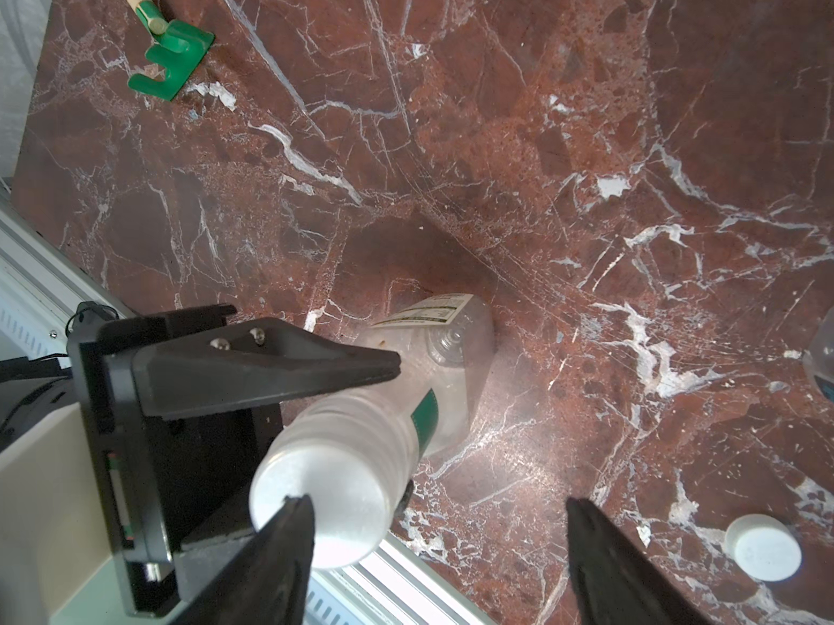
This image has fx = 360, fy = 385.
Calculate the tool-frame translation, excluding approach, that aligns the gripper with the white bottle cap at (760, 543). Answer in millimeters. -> right: 224mm / down: 161mm
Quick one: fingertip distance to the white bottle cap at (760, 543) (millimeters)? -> 291mm
